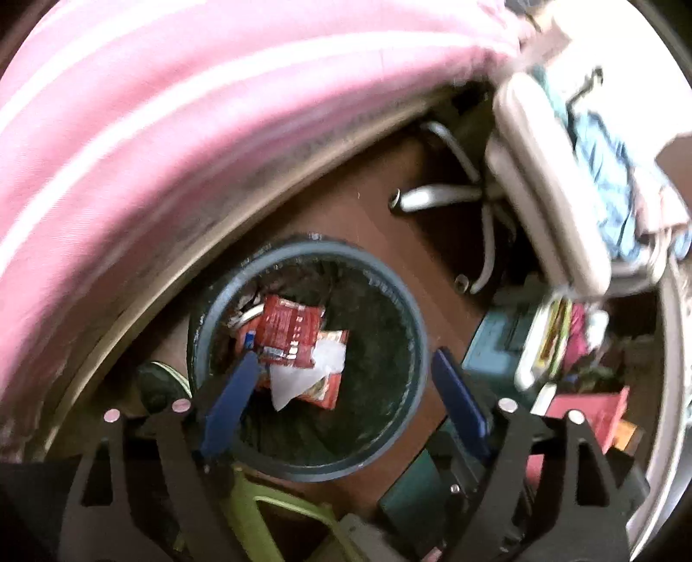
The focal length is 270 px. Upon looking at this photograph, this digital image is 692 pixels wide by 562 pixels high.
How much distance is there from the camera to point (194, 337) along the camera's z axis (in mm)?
219

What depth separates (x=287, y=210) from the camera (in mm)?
583

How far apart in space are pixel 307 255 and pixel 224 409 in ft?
0.687

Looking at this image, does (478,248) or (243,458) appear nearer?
(243,458)

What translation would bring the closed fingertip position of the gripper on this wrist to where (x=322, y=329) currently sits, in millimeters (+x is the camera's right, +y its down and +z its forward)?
(-38, 50, 339)

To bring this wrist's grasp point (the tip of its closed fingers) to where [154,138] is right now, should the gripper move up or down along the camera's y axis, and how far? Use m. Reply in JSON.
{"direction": "up", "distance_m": 0.111}

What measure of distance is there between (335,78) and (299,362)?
0.376m

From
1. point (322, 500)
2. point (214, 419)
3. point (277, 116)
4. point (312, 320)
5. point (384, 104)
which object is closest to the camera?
point (214, 419)

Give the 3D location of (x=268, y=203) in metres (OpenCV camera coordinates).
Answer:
(-0.094, -0.098, 0.315)

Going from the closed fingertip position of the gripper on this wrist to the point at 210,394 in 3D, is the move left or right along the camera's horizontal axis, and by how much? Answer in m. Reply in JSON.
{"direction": "left", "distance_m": 0.046}

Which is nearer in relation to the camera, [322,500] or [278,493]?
[278,493]

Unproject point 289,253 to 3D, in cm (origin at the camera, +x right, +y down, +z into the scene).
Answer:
(-5.4, -2.8, 25.8)

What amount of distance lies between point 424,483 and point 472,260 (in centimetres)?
73.5

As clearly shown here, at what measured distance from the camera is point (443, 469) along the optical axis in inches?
4.73

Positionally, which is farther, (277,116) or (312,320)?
(312,320)

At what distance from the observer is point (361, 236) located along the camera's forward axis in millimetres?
659

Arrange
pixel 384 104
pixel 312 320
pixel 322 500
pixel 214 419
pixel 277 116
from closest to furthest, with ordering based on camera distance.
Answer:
1. pixel 214 419
2. pixel 277 116
3. pixel 384 104
4. pixel 312 320
5. pixel 322 500

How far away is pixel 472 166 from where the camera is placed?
726 mm

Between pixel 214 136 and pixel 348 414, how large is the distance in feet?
1.258

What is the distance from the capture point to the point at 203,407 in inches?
2.80

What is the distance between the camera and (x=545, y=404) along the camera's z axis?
1.472 ft

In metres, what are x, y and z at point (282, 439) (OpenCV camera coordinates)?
(-0.082, 0.209, 0.303)

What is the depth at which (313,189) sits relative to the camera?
24.23 inches

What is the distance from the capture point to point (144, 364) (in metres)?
0.397

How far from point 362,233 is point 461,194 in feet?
1.020

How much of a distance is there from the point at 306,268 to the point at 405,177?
572 millimetres

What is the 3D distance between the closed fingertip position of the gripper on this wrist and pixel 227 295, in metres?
0.145
